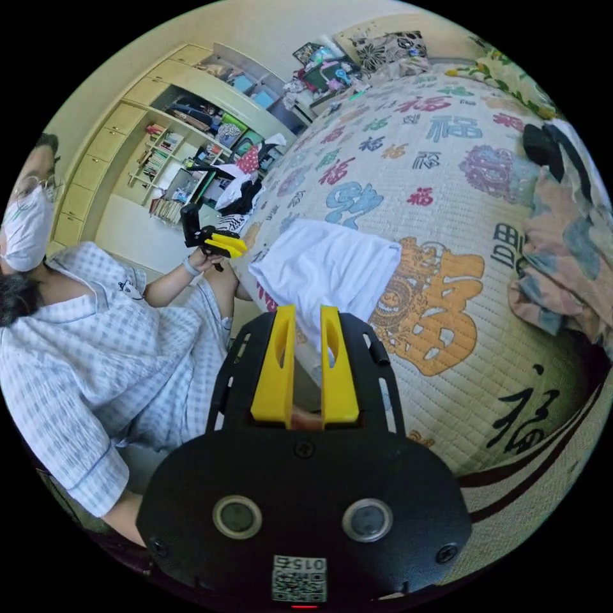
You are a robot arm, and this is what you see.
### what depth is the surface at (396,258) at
Roughly 221 mm

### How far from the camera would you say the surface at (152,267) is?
Roughly 2112 mm

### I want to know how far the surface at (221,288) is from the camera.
Roughly 600 mm

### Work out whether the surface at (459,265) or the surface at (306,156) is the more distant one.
The surface at (306,156)

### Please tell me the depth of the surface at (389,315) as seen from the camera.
Roughly 218 mm

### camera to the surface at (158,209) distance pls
Roughly 1516 mm

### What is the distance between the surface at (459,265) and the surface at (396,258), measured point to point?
Roughly 84 mm

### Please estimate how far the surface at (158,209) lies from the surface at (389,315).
Roughly 2623 mm

